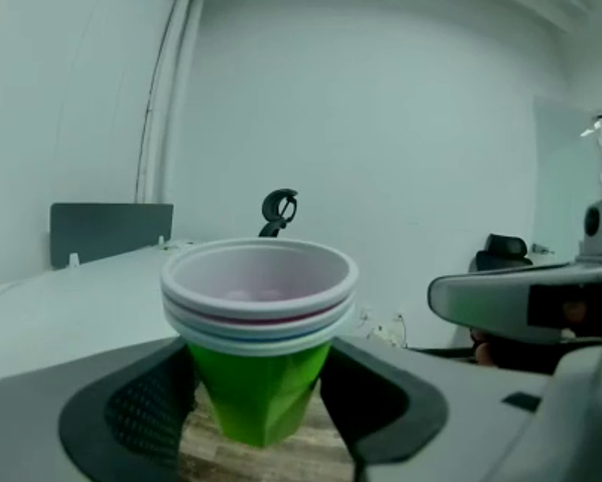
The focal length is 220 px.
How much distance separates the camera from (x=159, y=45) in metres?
0.93

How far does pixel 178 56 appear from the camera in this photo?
1141mm

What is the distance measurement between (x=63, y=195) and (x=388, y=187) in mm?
1824

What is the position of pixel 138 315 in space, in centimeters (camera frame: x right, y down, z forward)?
(-40.8, 20.0, 47.6)

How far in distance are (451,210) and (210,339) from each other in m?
1.93

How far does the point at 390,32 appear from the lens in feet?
4.43

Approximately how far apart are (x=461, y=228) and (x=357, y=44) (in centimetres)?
157.7

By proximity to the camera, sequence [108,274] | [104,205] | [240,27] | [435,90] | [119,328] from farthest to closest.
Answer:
[435,90], [240,27], [104,205], [108,274], [119,328]

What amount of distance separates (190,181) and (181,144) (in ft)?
0.94

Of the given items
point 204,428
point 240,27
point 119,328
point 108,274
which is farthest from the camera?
point 240,27

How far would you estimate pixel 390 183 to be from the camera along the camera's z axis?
1.53 metres

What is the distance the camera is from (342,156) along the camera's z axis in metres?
1.49

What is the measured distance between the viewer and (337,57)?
53.59 inches

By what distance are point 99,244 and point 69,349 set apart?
0.64m

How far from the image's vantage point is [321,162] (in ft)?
4.86

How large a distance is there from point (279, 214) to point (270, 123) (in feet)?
2.48

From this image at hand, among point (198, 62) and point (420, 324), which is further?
point (420, 324)

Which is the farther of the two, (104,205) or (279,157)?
(279,157)

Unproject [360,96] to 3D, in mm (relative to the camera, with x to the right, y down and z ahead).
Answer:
(445, -997, 1421)

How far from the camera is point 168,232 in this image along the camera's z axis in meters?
1.27

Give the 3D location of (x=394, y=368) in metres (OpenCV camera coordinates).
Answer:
(0.037, 0.049, 0.081)

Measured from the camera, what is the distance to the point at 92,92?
60.2 cm
